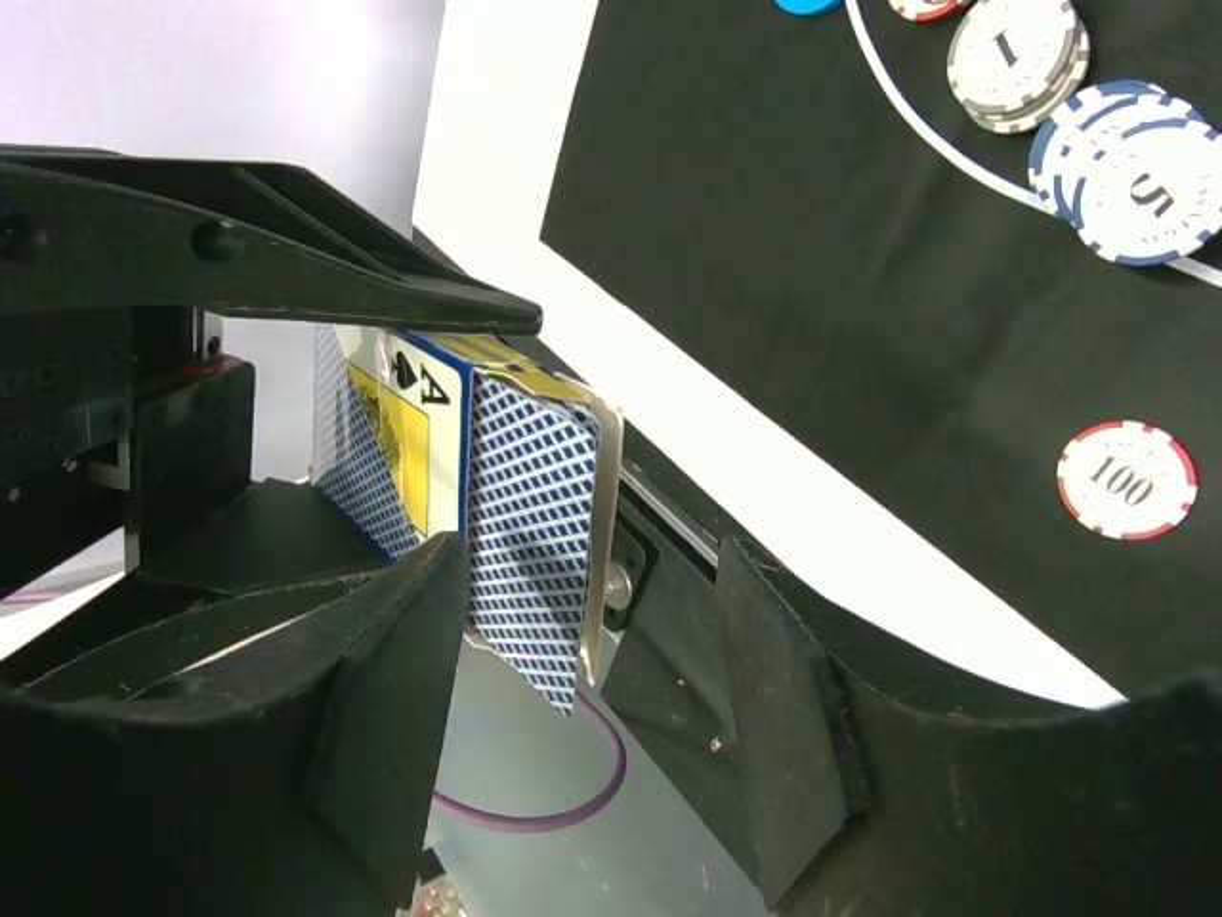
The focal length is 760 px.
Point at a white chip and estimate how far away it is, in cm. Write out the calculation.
Location: (1127, 478)
Endpoints: (1127, 421), (1127, 539)
Size in pixels = 539 − 421 = 118 px
Real size ≈ 4.0 cm
Depth = focal length × real size / size in pixels = 760 × 4.0 / 118 = 25.8 cm
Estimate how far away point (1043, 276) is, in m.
0.26
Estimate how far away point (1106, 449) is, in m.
0.25
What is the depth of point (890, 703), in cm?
6.7
